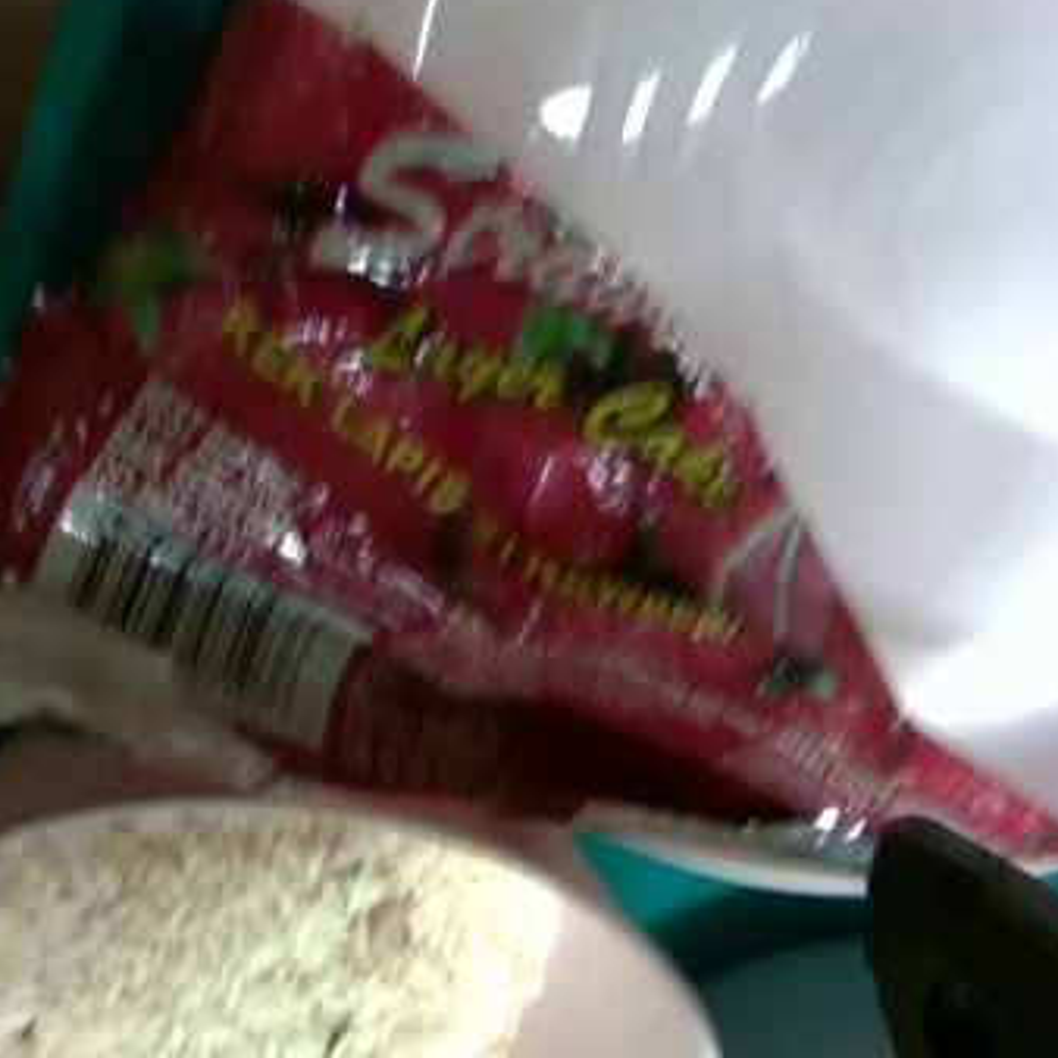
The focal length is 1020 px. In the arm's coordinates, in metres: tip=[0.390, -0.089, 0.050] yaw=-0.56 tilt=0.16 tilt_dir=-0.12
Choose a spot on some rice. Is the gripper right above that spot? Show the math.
Rice: at (205, 931)
Where the gripper would land: (406, 810)
Error right in the image ≈ -0.025 m
Error up in the image ≈ -0.046 m
Image right, in the arm's axes = (cos(yaw), sin(yaw)) = (cos(-0.56), sin(-0.56)) = (0.847, -0.531)
Image up, in the arm's axes = (-sin(yaw), cos(yaw)) = (0.531, 0.847)
Move = error right × image right + error up × image up = -0.025 × (0.847, -0.531) + (-0.046) × (0.531, 0.847) = (-0.046, -0.026) m
Target = tip + move = (0.390, -0.089) + (-0.046, -0.026) = (0.344, -0.115) m
Distance to move = √((-0.046)² + (-0.026)²) = 0.053 m
Lined up (within 0.02 m)? 0.053 ≥ 0.02, so no
